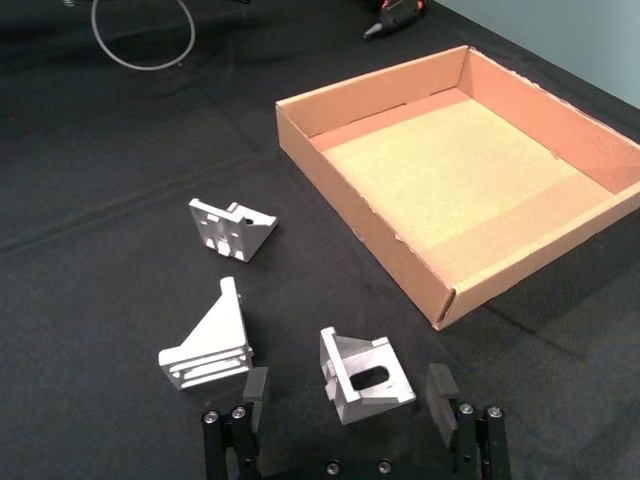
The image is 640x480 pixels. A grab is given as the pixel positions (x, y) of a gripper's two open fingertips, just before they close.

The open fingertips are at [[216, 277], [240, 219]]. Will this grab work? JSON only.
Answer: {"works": true}

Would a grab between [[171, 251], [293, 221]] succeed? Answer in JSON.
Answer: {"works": true}

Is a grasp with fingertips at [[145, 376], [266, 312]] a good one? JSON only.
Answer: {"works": true}

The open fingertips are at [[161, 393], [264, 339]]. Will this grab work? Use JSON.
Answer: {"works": true}

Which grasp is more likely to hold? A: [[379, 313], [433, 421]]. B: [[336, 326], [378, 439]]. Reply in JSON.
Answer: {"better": "B", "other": "slips"}

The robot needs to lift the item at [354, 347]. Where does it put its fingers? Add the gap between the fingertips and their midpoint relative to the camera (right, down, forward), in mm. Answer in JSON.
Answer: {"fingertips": [[307, 393], [417, 360]], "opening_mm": 60, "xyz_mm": [23, 69, 201]}

